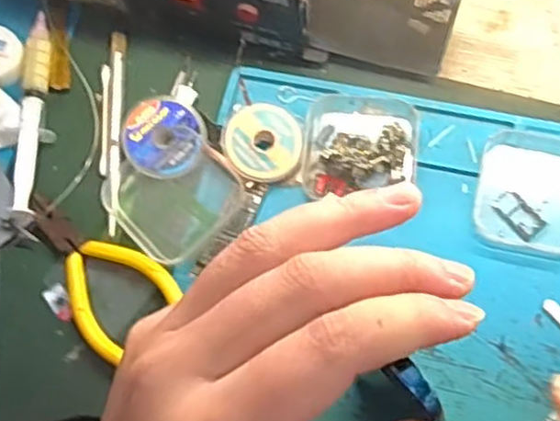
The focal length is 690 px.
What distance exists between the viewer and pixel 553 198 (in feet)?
1.212

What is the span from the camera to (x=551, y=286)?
1.172ft

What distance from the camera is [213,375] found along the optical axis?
18.4 centimetres

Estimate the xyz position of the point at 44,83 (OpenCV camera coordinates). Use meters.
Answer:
(-0.138, -0.075, 0.420)

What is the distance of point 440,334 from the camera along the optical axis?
0.188 metres

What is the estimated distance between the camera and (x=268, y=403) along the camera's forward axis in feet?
0.569

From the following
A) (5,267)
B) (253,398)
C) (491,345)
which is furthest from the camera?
(5,267)

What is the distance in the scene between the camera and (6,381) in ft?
1.221

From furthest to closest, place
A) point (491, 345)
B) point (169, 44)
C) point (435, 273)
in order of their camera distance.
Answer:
point (169, 44) → point (491, 345) → point (435, 273)

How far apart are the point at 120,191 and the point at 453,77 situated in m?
0.208

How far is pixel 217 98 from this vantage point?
0.413m

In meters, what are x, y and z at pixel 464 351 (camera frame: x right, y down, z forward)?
(0.096, 0.074, 0.352)

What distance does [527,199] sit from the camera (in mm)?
371

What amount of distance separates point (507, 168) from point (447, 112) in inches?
1.98

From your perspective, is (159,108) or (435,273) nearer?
(435,273)

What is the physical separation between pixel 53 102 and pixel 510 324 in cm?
29.2

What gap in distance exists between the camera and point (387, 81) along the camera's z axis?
411mm

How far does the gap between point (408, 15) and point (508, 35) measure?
0.288 feet

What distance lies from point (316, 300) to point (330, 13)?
0.766 ft

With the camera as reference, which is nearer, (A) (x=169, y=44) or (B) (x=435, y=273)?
(B) (x=435, y=273)

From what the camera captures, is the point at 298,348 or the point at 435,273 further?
the point at 435,273

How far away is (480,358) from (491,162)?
0.354 ft

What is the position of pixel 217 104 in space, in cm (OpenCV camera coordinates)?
(-3.6, -6.2, 41.1)
